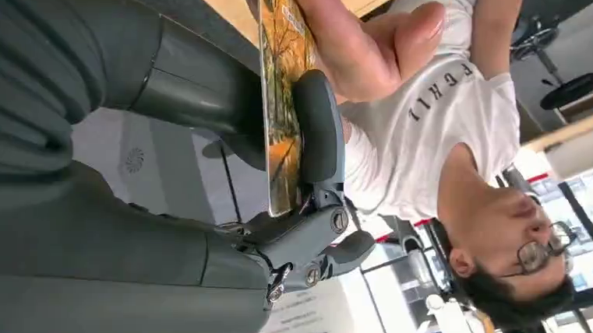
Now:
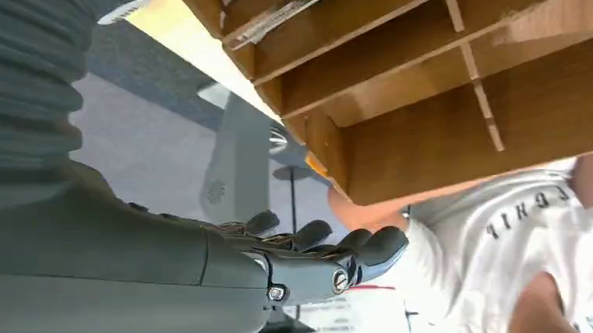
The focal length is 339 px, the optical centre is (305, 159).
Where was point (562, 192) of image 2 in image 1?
[466, 68]
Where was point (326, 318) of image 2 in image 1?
[285, 296]
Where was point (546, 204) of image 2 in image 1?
[455, 81]
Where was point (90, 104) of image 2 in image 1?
out of view
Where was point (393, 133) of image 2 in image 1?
out of view
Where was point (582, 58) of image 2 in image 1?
out of view
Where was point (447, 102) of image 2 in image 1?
out of view
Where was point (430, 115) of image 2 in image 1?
out of view
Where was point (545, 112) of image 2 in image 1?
out of view
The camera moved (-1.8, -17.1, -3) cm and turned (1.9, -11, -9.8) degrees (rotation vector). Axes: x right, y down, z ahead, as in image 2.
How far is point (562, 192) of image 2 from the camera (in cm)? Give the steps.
In image 1: (466, 68)
Lens distortion: small
Corrected for the turn = (466, 68) rotated by (-1.9, 11, 9.8) degrees = (568, 107)
Shift in y = 107 - 192 = -85 px
Pixels from centre = 107 - 159 = -52 px
Depth = (focal length * move down - pixels from centre * move ahead) / shift = (339 * (-17.1) - (-52) * (-3)) / (-85) = (-5796.9 - 156) / (-85) = -5952.9 / (-85) = 70.0 cm
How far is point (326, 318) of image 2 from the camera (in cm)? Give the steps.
In image 1: (285, 296)
Lens distortion: small
Corrected for the turn = (285, 296) rotated by (-1.9, 11, 9.8) degrees = (326, 309)
Shift in y = 309 - 318 = -9 px, too small to triangulate
Depth ~ 544.1 cm
